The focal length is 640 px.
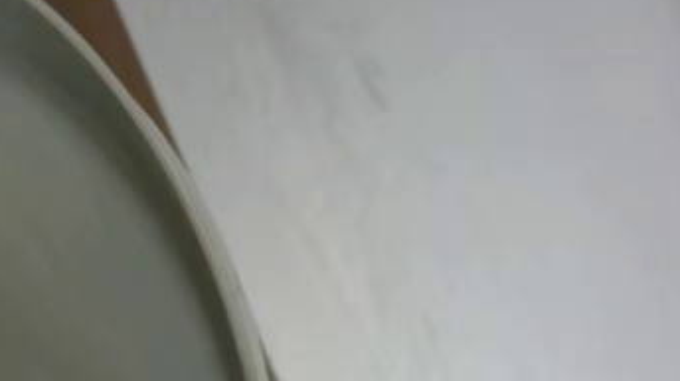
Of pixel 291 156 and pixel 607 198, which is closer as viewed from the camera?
pixel 607 198

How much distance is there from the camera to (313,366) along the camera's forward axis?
0.535 m

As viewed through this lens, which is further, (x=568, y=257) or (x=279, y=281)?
(x=279, y=281)

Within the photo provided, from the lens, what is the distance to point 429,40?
0.453 meters

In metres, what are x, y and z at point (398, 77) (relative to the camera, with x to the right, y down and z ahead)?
(0.039, -0.078, 0.464)

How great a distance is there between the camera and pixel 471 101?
0.452 metres

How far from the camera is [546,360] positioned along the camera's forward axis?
1.544ft

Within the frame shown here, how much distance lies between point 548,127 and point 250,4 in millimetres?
230

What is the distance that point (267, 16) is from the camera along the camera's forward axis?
0.485 m

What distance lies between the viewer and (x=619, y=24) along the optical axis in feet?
1.370

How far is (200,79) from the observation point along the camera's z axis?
1.684 ft

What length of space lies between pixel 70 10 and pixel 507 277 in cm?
37.2

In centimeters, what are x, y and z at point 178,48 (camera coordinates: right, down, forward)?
(-13.0, -11.4, 51.4)

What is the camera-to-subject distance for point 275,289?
53.2cm

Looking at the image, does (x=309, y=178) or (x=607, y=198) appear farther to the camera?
(x=309, y=178)

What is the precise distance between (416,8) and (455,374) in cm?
27.0

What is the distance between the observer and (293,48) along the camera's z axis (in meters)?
0.484

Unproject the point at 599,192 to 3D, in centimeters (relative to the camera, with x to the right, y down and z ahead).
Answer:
(16.8, 0.2, 43.9)

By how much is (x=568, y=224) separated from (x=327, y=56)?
204 mm

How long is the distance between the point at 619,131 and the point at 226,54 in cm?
28.2

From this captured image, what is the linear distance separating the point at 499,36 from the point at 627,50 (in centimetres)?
7.6
